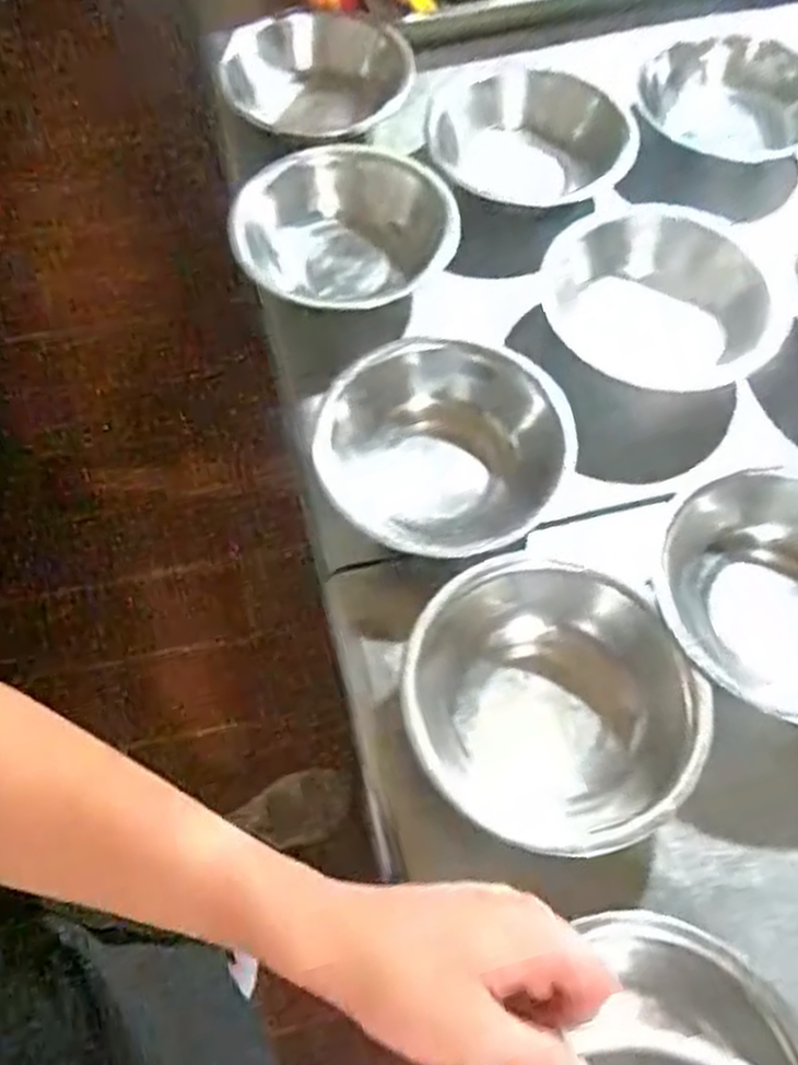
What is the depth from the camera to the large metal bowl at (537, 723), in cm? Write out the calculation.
Opposite edges: (400, 700), (712, 700)
Actual size across the view ≈ 21.2 cm
Size in the image = 712 - 400 = 312 px
Focal length ≈ 870 px
Distance from the camera = focal length · actual size / size in the image = 870 · 21.2 / 312 = 59.1 cm
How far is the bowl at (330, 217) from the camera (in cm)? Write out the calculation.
Opposite edges: (226, 223), (461, 224)
Actual size across the view ≈ 21.5 cm
Size in the image = √((461 - 226)² + (224 - 223)²) = 235 px
Distance from the camera = focal length · actual size / size in the image = 870 · 21.5 / 235 = 79.6 cm
